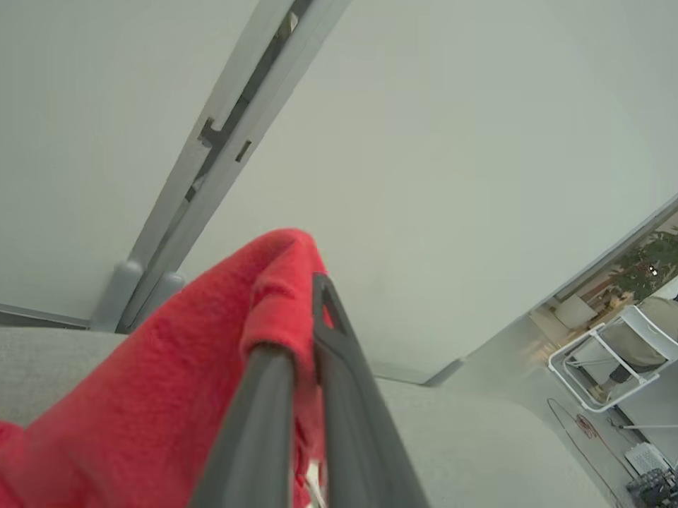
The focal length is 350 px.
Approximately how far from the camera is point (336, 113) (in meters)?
0.479

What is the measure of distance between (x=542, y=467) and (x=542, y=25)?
0.669 metres

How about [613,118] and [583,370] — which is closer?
[613,118]

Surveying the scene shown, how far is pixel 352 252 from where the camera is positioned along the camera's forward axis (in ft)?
2.204

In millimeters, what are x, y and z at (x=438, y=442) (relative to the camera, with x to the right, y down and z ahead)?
(124, 236, 448)

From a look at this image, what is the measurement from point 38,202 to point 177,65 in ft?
0.862

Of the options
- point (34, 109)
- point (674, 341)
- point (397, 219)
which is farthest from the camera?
point (674, 341)

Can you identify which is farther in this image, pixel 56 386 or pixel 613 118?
pixel 613 118

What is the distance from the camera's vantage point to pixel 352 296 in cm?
76.5

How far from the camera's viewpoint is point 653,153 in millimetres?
776

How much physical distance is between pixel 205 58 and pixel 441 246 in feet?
1.842

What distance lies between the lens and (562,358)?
3.179m

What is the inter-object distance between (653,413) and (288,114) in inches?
145.54

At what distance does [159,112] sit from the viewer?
0.398m

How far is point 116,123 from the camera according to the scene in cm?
38.6

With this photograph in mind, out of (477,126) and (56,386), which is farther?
(477,126)

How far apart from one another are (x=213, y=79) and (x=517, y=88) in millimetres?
448

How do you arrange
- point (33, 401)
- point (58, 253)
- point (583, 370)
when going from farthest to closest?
point (583, 370), point (58, 253), point (33, 401)

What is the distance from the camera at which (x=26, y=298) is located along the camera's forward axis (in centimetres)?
49.0

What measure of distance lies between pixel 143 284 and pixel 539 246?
0.861 meters

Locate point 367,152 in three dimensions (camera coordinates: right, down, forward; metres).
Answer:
(0.043, -0.155, 0.538)

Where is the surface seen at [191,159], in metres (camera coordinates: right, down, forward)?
(-0.202, -0.131, 0.453)

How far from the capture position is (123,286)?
1.726 feet
